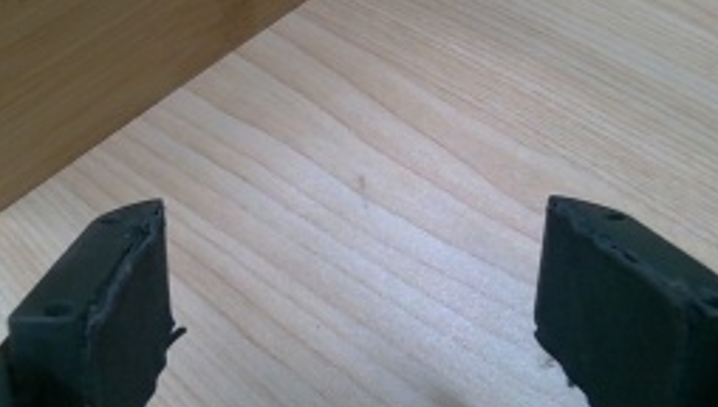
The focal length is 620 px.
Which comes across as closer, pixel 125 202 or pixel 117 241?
pixel 117 241

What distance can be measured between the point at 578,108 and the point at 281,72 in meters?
0.082

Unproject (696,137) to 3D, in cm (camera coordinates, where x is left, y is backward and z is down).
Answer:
(-8.7, -16.7, -1.7)

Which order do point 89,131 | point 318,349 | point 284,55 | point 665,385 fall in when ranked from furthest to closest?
point 284,55 → point 89,131 → point 318,349 → point 665,385

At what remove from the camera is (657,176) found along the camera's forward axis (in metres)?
0.159

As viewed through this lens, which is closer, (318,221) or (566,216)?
(566,216)

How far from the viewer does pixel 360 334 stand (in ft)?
0.432

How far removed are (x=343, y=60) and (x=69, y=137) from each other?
78 mm

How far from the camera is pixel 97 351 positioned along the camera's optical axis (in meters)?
0.064

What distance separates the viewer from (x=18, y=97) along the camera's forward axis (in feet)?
0.422

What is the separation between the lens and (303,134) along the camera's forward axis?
16.1 cm

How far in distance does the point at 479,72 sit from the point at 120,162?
101 millimetres

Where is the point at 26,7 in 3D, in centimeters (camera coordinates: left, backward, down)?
(6.8, -11.8, -4.0)

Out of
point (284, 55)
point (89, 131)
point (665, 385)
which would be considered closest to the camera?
point (665, 385)

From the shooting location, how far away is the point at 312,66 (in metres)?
0.175

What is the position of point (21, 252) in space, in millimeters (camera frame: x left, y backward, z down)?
(79, -137, 12)

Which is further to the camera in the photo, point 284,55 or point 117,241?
point 284,55

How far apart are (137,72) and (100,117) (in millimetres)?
15

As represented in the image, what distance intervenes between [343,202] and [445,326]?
38 millimetres

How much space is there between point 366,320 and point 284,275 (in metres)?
0.021

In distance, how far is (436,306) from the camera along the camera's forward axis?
0.136 meters

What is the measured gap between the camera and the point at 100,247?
0.253 feet

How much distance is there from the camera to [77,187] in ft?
0.486
